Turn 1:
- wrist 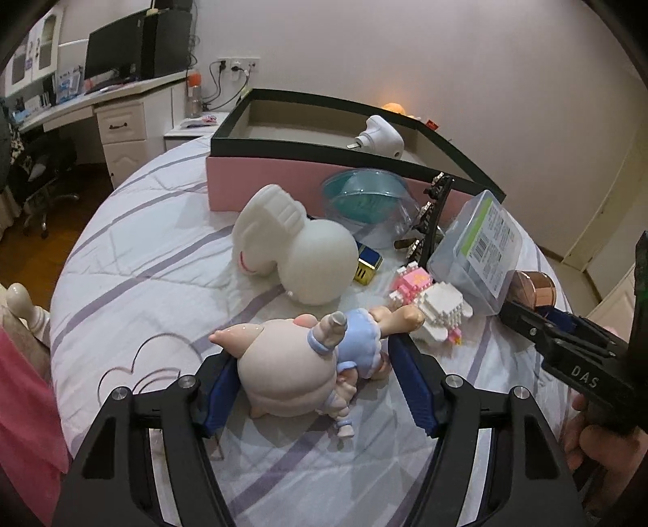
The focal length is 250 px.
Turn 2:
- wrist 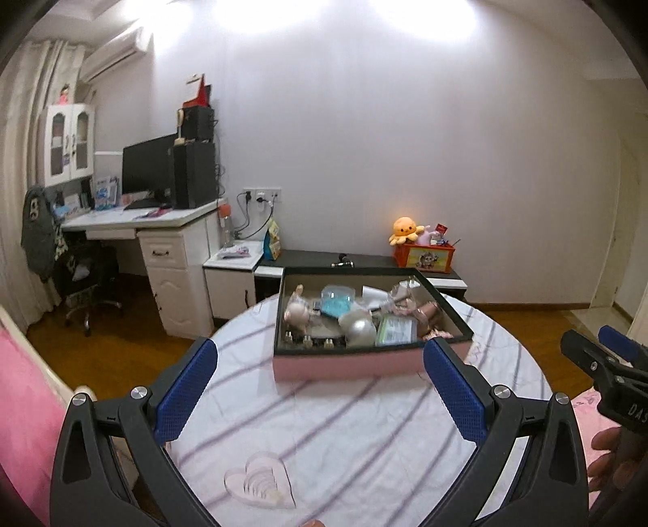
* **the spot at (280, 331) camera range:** 33.9 cm
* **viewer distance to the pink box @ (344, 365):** 29.1 cm
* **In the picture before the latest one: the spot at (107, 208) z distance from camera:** 15.6 cm
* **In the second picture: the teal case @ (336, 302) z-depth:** 40.8 cm
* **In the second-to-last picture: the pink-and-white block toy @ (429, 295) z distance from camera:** 13.3 cm
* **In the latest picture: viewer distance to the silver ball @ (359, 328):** 33.9 cm
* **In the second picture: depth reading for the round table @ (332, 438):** 22.2 cm
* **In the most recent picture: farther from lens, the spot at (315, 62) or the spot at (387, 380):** the spot at (315, 62)
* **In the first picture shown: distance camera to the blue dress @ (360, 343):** 9.8 cm
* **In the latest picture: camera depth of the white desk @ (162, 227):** 104.0 cm
